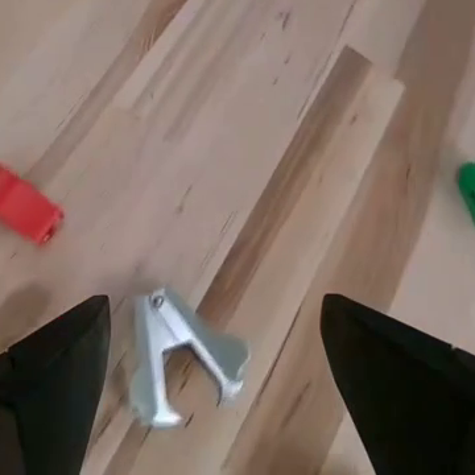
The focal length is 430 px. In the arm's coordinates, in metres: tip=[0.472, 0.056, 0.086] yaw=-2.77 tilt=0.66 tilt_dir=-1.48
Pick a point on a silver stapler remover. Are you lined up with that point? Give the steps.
Silver stapler remover: pixel (164, 325)
Where the gripper would land if lowered vertically: (170, 328)
Gap right in the image ≈ -0.003 m
Gap up in the image ≈ 0.001 m
Image right, in the arm's axes = (cos(yaw), sin(yaw)) = (cos(-2.77), sin(-2.77)) = (-0.932, -0.363)
Image up, in the arm's axes = (-sin(yaw), cos(yaw)) = (0.363, -0.932)
Move = gap right × image right + gap up × image up = -0.003 × (-0.932, -0.363) + 0.001 × (0.363, -0.932) = (0.003, 0.000) m
New position = tip + move = (0.472, 0.056) + (0.003, 0.000) = (0.475, 0.056) m
Length of the move = √(0.003² + 0.000²) = 0.003 m
Lined up (within 0.02 m)? 0.003 < 0.02, so yes
